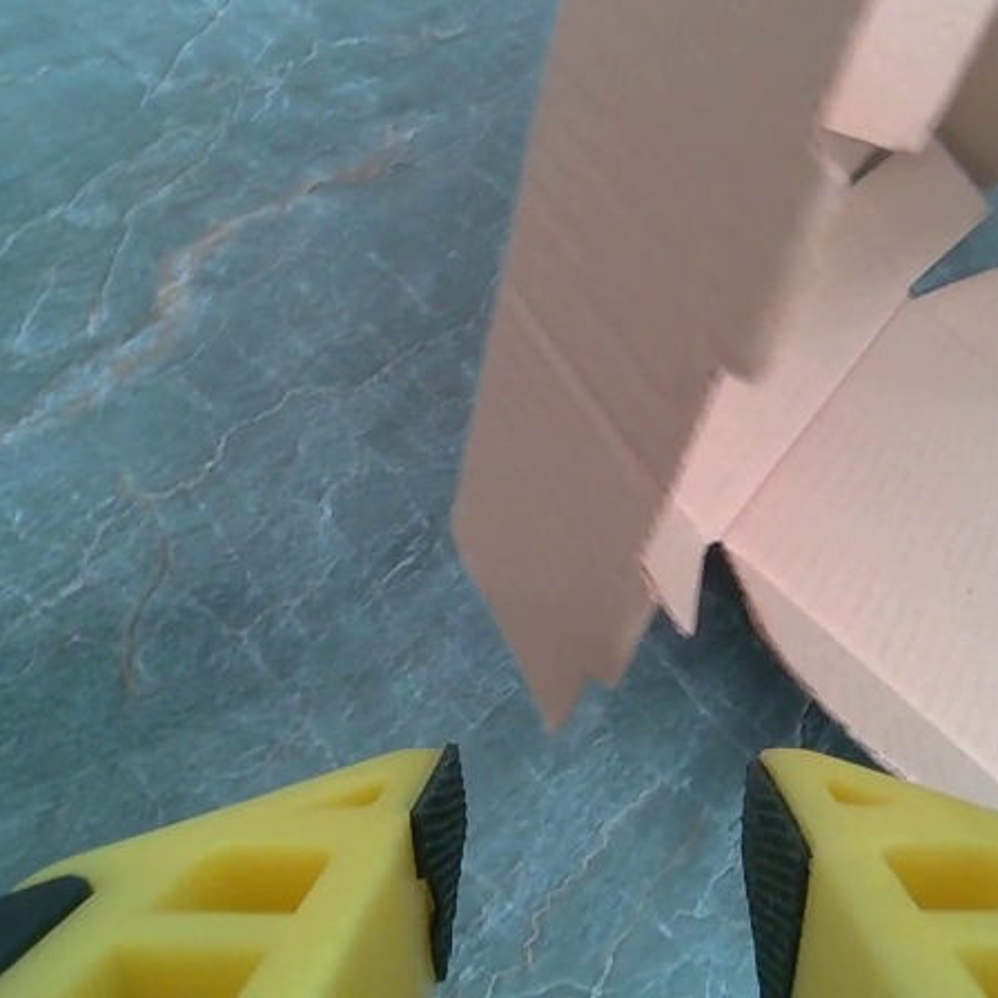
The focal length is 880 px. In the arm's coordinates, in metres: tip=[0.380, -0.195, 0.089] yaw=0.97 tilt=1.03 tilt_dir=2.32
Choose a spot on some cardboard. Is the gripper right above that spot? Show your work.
Cardboard: pixel (927, 480)
Spot straight below the gripper: (461, 869)
Gap right in the picture ≈ 0.119 m
Gap up in the picture ≈ 0.099 m
Picture right, in the arm's axes = (cos(yaw), sin(yaw)) = (cos(0.97), sin(0.97)) = (0.565, 0.825)
Picture up, in the arm's axes = (-sin(yaw), cos(yaw)) = (-0.825, 0.565)
Move = gap right × picture right + gap up × picture up = 0.119 × (0.565, 0.825) + 0.099 × (-0.825, 0.565) = (-0.014, 0.154) m
New position = tip + move = (0.380, -0.195) + (-0.014, 0.154) = (0.366, -0.041) m
Distance to move = √((-0.014)² + 0.154²) = 0.155 m
Lined up (within 0.02 m)? 0.155 ≥ 0.02, so no
